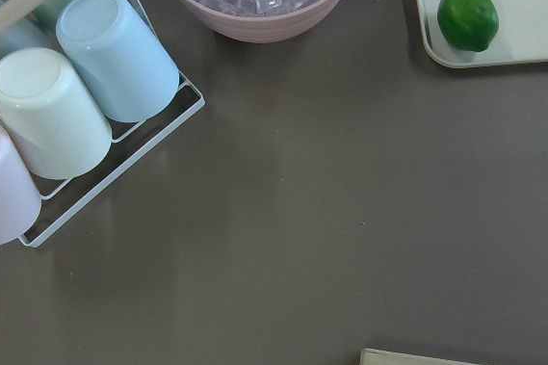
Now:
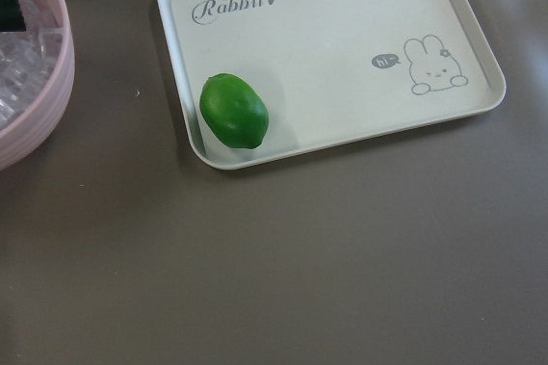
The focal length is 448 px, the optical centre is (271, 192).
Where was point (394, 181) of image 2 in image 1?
out of view
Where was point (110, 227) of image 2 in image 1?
[352, 99]
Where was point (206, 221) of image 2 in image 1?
[428, 106]
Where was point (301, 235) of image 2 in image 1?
[507, 129]
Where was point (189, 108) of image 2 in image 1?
[423, 12]
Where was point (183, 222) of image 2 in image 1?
[409, 104]
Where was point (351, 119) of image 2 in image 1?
out of view
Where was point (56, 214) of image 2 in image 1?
[311, 83]
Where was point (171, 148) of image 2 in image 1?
[404, 45]
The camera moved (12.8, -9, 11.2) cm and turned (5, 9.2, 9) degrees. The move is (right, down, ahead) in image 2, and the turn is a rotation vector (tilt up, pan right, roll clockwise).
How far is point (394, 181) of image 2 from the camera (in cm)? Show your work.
In image 1: out of view, so can't triangulate
Depth by eye ≈ 40.2 cm
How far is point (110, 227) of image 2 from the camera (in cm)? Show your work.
In image 1: (352, 99)
Lens distortion: small
With the camera's turn undone = (352, 99) rotated by (-5, -9.2, -9) degrees = (267, 134)
Disparity in x = 267 - 110 = 157 px
Pixels from centre = 267 - 271 = -4 px
Depth = (focal length · move right - pixels from centre · move ahead) / disparity = (448 · 12.8 - (-4) · 11.2) / 157 = (5734.4 - (-44.8)) / 157 = 5779.2 / 157 = 36.8 cm
